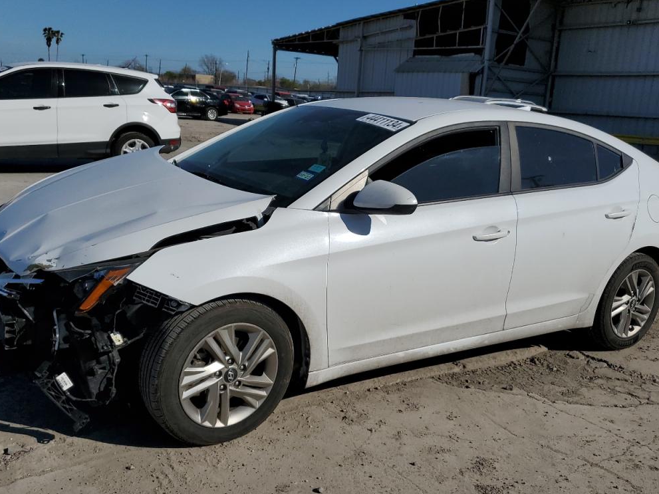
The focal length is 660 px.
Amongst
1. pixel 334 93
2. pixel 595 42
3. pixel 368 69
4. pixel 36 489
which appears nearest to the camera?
pixel 36 489

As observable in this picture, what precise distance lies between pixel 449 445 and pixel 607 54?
23.7 m

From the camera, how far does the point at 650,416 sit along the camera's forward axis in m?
3.79

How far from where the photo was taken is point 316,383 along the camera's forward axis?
11.3ft

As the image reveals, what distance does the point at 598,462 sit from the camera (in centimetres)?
328

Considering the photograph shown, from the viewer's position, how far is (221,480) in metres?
2.94

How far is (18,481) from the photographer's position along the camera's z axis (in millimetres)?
2845

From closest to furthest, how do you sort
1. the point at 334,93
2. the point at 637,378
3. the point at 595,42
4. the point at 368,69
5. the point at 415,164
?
1. the point at 415,164
2. the point at 637,378
3. the point at 595,42
4. the point at 368,69
5. the point at 334,93

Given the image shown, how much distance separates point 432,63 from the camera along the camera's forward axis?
84.1 ft

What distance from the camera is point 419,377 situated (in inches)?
161

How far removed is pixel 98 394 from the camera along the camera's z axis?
2.92m

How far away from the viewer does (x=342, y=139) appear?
12.6ft

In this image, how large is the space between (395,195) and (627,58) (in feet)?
75.6

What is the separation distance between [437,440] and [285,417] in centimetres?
79

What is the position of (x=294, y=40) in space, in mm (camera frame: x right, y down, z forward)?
(-1822, -10876, 34843)

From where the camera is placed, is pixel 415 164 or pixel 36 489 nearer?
pixel 36 489

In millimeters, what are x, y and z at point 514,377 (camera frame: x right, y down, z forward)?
(1170, 828, 4221)

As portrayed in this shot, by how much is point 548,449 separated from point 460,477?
22.9 inches

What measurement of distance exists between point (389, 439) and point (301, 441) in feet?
1.46

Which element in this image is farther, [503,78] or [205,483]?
[503,78]

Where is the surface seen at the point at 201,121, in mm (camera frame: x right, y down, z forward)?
(-5810, -5698, 30019)

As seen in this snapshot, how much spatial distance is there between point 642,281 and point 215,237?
10.2 feet

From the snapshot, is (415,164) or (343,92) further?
(343,92)
